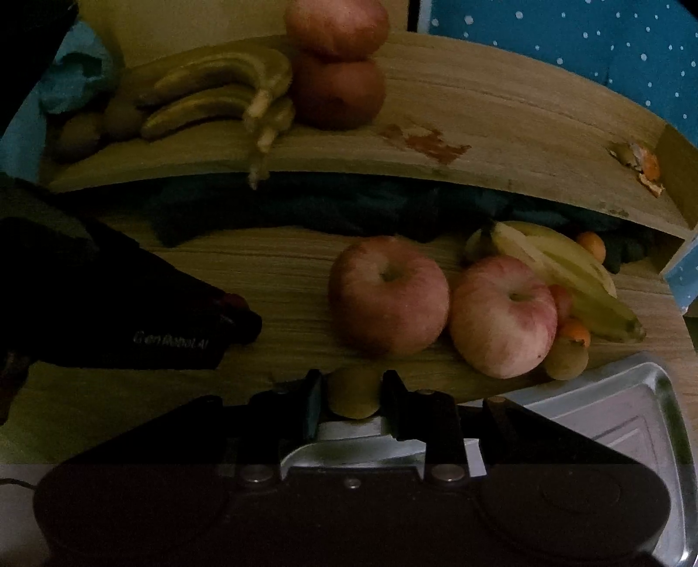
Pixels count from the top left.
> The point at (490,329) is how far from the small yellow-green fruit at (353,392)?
74 millimeters
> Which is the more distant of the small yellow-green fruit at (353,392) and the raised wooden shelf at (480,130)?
The raised wooden shelf
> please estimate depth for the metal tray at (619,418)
157 millimeters
